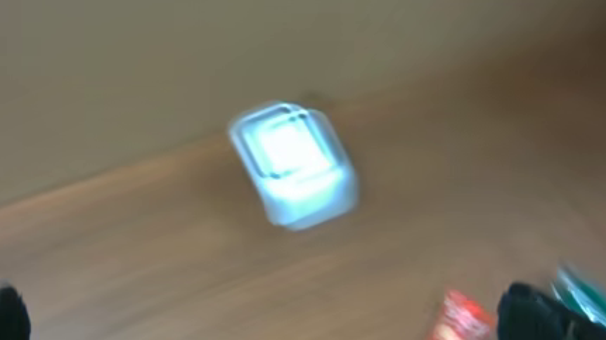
(1) Using depth, how far is the surface at (110, 276) from the surface at (0, 101)?
Solution: About 24.2 centimeters apart.
(2) Could you estimate how far the surface at (366, 113) is from the camera?
Solution: 70.2 centimeters from the camera.
(3) What's the depth to the surface at (581, 131)?
Solution: Around 66.2 centimeters.
(4) From where this photo was taken, how far away is the surface at (0, 101)?
Solution: It's roughly 49.9 centimeters from the lens.
(5) Which is further into the scene, the surface at (120, 218) or the surface at (82, 325)?
Solution: That's the surface at (120, 218).
(6) How far apart are the surface at (82, 325) and the surface at (274, 197) in real space, point to point?
Solution: Roughly 25.8 centimeters.
(7) Camera-to-surface at (274, 197) range?
Solution: 53.7 centimeters, roughly.
(8) What's the spatial distance between the surface at (120, 218) and the surface at (581, 131)?
Solution: I'd say 64.3 centimeters.
